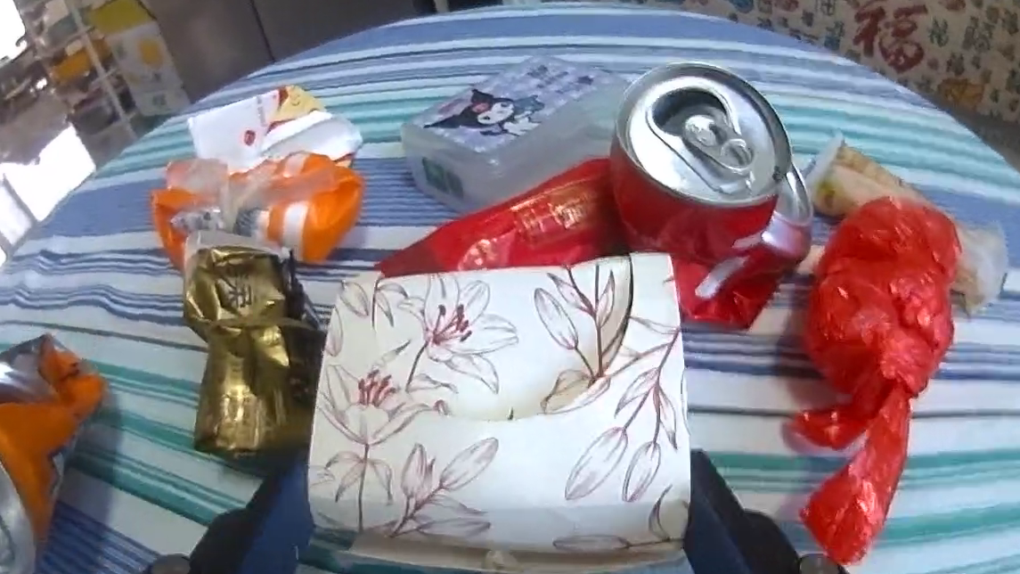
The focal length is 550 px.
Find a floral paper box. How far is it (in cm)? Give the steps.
Location: (496, 402)
Edges: (485, 269), (506, 573)
Size in the image = √((506 − 485)² + (573 − 269)²) = 305 px
Actual size ≈ 6.7 cm
Distance = focal length × actual size / size in the image = 550 × 6.7 / 305 = 12.1 cm
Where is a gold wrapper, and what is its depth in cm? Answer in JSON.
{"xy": [242, 348], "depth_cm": 14.3}
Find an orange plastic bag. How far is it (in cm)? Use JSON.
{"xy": [265, 206], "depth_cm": 19.2}
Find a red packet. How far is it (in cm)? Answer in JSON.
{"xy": [523, 233], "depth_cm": 16.6}
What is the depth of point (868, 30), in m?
0.56
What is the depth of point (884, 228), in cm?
13.5
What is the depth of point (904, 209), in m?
0.14
